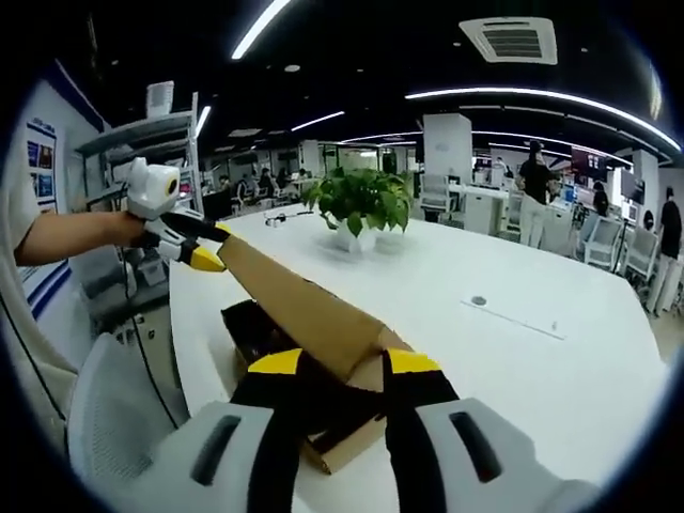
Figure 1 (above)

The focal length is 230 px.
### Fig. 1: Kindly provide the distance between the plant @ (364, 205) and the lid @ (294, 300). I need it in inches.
A string stretched from the plant @ (364, 205) to the lid @ (294, 300) would measure 22.8 inches.

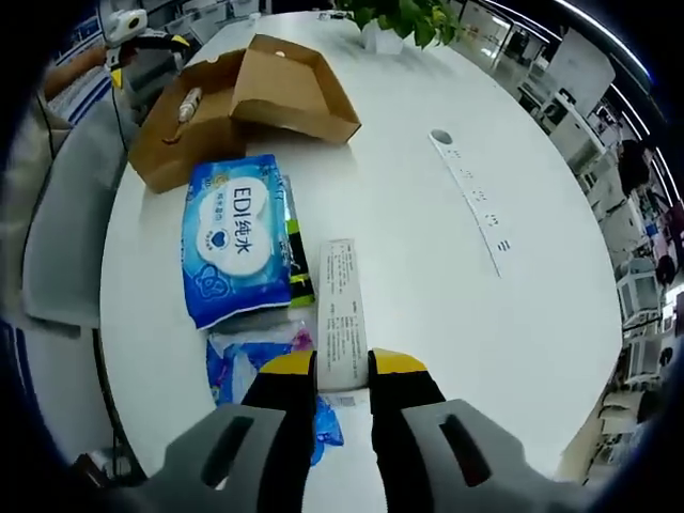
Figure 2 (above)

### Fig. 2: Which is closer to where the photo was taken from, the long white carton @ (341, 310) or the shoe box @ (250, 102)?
The nearer to the camera, of the long white carton @ (341, 310) and the shoe box @ (250, 102), is the long white carton.

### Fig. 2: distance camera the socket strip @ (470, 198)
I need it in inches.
The distance between the lens and the socket strip @ (470, 198) is 11.1 inches.

